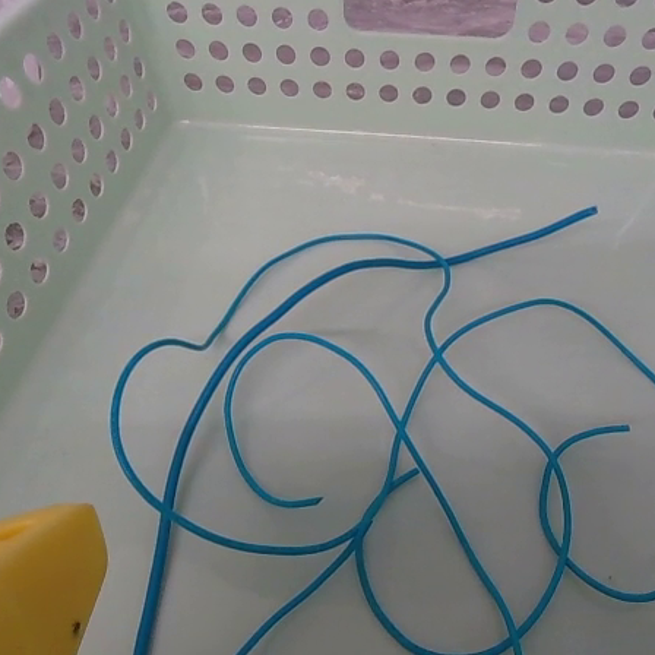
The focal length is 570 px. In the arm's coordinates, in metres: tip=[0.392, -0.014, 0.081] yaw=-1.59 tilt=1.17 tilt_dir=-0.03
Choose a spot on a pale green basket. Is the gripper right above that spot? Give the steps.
Pale green basket: at (25, 179)
Where the gripper would land: (381, 620)
Offset right in the picture: about -0.109 m
Offset up in the picture: about 0.114 m
Picture right, in the arm's axes = (cos(yaw), sin(yaw)) = (cos(-1.59), sin(-1.59)) = (-0.019, -1.000)
Picture up, in the arm's axes = (-sin(yaw), cos(yaw)) = (1.000, -0.019)
Move = offset right * picture right + offset up * picture up = -0.109 * (-0.019, -1.000) + 0.114 * (1.000, -0.019) = (0.116, 0.107) m
Target = tip + move = (0.392, -0.014) + (0.116, 0.107) = (0.508, 0.093) m
Length of the move = sqrt(0.116^2 + 0.107^2) = 0.158 m
Lined up (within 0.02 m)? 0.158 >= 0.02, so no
